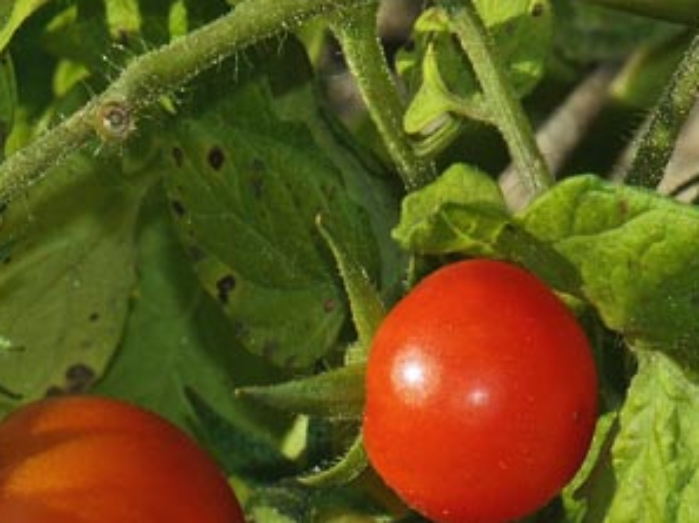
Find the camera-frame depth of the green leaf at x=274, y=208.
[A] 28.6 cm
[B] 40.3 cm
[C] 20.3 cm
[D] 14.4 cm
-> A
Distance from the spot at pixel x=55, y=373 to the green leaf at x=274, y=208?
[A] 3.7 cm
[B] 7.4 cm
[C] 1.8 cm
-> A
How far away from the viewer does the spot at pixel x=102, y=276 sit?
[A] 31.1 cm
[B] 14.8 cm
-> A
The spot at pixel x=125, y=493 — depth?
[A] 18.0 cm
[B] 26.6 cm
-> B
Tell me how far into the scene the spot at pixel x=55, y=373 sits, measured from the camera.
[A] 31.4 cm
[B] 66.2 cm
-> A
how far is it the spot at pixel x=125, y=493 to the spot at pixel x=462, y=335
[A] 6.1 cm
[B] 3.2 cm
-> B
